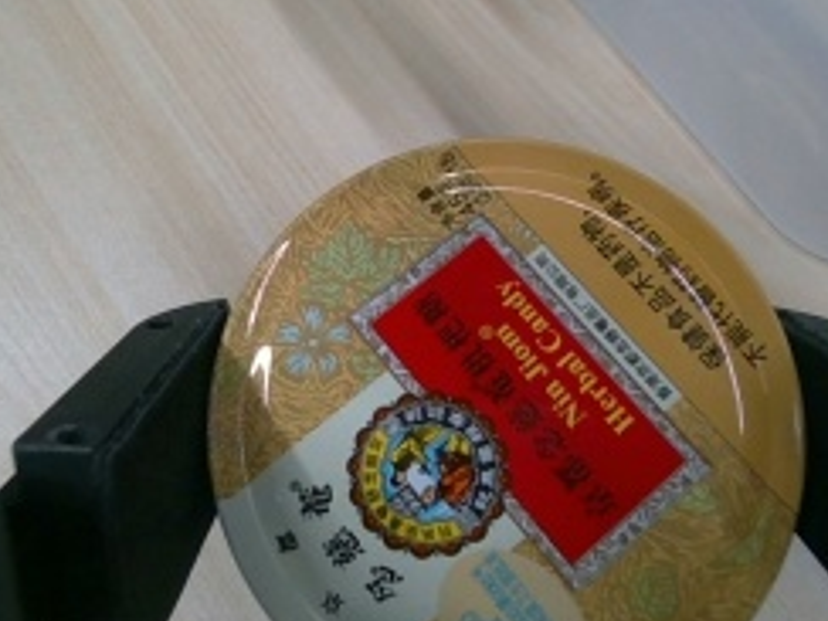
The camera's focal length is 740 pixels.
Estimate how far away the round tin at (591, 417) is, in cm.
8.2
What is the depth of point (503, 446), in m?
0.080
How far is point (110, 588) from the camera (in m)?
0.065
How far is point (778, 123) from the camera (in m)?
0.177
